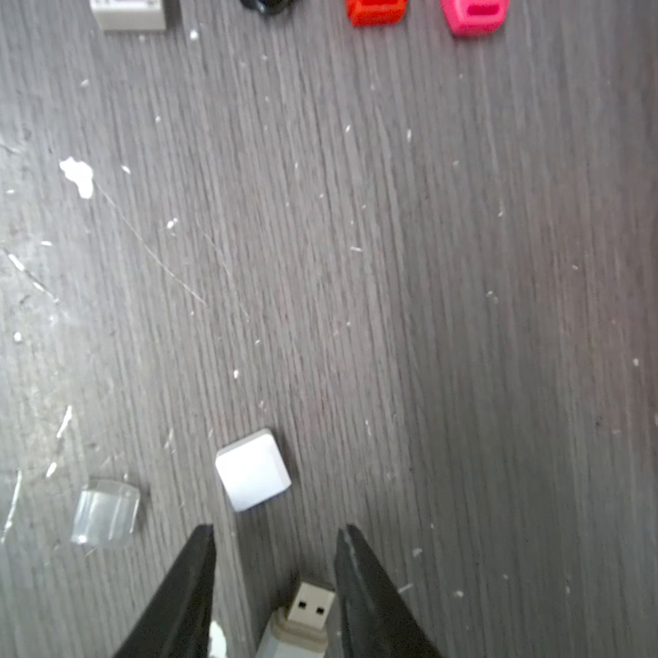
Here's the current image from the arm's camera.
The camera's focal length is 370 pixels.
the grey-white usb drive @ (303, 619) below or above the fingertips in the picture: below
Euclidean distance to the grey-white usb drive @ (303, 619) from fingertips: 3.8 centimetres
